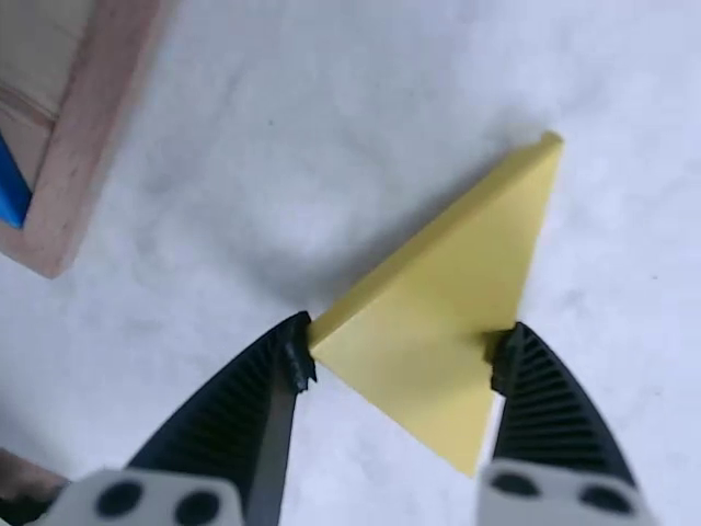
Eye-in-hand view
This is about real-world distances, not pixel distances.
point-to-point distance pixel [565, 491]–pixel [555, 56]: 8.5 cm
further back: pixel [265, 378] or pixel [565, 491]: pixel [265, 378]
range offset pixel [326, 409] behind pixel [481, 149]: 4.3 cm
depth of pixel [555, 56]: 10.6 cm
